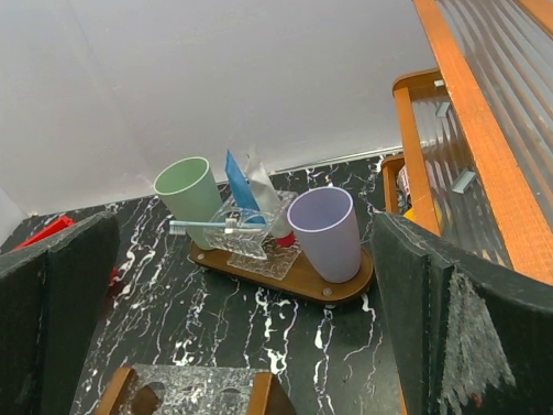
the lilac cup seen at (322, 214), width 69 millimeters
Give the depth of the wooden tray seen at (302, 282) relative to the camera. 562 millimeters
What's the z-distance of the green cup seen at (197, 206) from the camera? 615 millimeters
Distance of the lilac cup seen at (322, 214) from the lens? 539 millimeters
